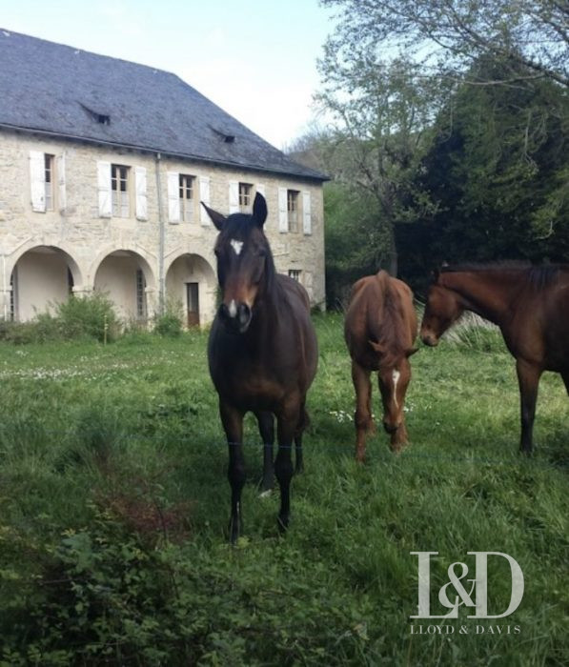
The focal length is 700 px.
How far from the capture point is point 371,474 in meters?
5.00

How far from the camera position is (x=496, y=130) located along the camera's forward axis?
22.2 m

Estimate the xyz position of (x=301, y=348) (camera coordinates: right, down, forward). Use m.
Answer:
(0.11, 0.10, 4.65)

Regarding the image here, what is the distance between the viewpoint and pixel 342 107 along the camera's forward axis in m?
30.4

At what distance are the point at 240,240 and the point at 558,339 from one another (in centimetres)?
320

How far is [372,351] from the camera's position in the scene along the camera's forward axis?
20.1 feet

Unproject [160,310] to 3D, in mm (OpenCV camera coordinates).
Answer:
(-4671, -880, 26406)

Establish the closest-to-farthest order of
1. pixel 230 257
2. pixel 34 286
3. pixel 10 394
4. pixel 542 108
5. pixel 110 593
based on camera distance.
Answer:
pixel 110 593 → pixel 230 257 → pixel 10 394 → pixel 542 108 → pixel 34 286

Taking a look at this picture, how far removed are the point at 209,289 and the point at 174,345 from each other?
881 cm

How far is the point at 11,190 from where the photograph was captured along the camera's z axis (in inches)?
891

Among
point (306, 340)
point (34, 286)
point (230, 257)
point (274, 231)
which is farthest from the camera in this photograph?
point (274, 231)

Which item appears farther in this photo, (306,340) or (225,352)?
(306,340)

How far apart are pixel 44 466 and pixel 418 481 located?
2.69 meters

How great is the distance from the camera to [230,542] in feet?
13.2

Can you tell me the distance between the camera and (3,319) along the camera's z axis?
69.9 ft

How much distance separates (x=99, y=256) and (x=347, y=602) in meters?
23.3

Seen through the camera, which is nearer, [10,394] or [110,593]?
[110,593]

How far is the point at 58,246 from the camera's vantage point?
2383 centimetres

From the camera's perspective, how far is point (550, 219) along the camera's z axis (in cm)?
2070

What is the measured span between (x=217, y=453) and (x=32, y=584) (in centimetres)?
299

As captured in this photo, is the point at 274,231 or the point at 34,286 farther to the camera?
the point at 274,231

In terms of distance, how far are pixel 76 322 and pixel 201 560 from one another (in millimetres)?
19403

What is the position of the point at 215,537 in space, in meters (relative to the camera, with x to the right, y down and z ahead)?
(-0.40, 1.20, 4.12)
